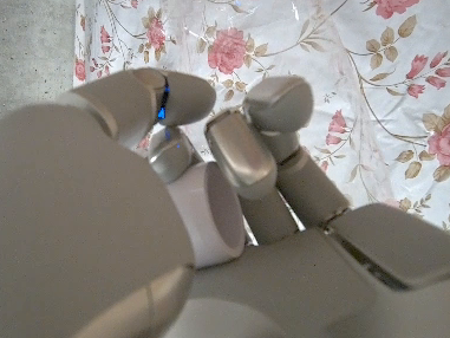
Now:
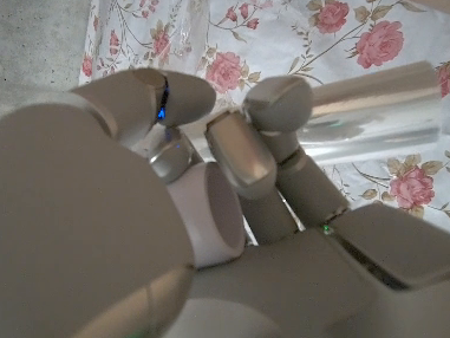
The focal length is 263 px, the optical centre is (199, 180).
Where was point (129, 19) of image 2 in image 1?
[118, 11]
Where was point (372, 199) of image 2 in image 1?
[409, 161]
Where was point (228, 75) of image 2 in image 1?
[232, 53]
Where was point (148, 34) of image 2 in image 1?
[140, 25]
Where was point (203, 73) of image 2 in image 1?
[205, 56]
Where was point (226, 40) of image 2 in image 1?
[225, 16]
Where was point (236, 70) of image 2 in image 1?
[241, 46]
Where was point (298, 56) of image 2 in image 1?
[307, 18]
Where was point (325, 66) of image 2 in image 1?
[340, 25]
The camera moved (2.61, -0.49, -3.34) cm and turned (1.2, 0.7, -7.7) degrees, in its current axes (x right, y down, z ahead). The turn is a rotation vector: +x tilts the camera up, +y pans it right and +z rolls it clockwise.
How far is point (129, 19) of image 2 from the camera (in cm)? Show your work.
Same point in image 1: (118, 11)
Lens distortion: small, but non-square pixels can throw off triangulation
Depth ≈ 67.3 cm
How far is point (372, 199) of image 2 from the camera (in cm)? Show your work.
Same point in image 1: (409, 161)
Lens distortion: small
With the camera's turn undone = (409, 161) rotated by (-1.2, -0.7, 7.7) degrees = (404, 194)
Shift in x = 404 - 372 = 32 px
Pixels from centre = 404 - 199 = 205 px
Depth = (focal length · move right - pixels from centre · move ahead) / shift = (263 · 2.61 - 205 · (-3.34)) / 32 = (686.43 - (-684.7)) / 32 = 1371.13 / 32 = 42.8 cm
